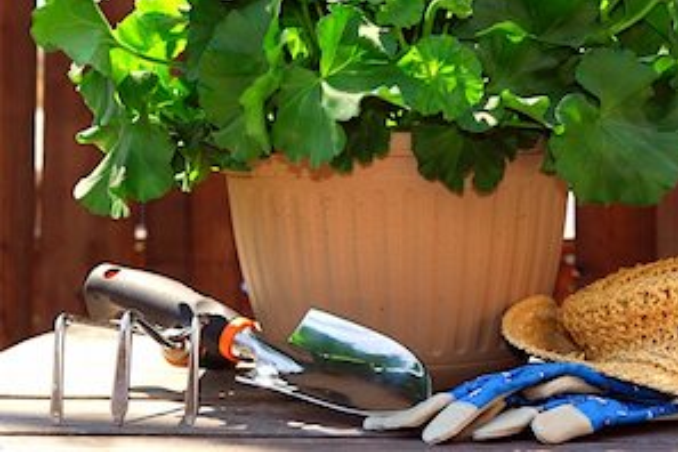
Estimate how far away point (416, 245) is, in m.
2.859
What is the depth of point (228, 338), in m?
2.646
